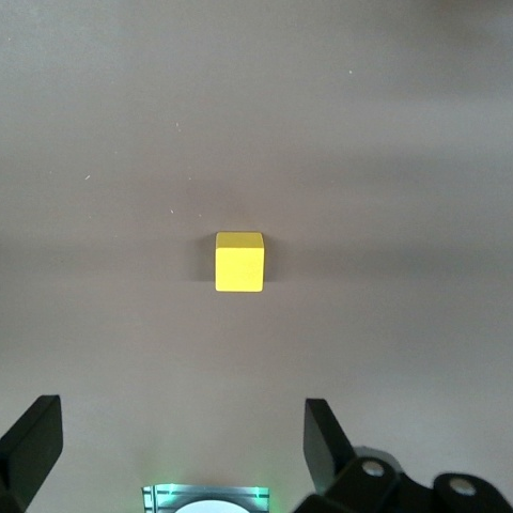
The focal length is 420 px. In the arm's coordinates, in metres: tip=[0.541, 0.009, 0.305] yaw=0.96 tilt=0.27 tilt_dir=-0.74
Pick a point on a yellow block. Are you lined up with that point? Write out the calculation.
Yellow block: pixel (238, 248)
Spot straight below the gripper: (210, 206)
Gap right in the picture ≈ 0.030 m
Gap up in the picture ≈ -0.032 m
Picture right, in the arm's axes = (cos(yaw), sin(yaw)) = (cos(0.96), sin(0.96)) = (0.574, 0.819)
Picture up, in the arm's axes = (-sin(yaw), cos(yaw)) = (-0.819, 0.574)
Move = gap right * picture right + gap up * picture up = 0.030 * (0.574, 0.819) + (-0.032) * (-0.819, 0.574) = (0.043, 0.006) m
New position = tip + move = (0.541, 0.009) + (0.043, 0.006) = (0.584, 0.015) m
Distance to move = sqrt(0.043^2 + 0.006^2) = 0.043 m
Lined up (within 0.02 m)? 0.043 >= 0.02, so no
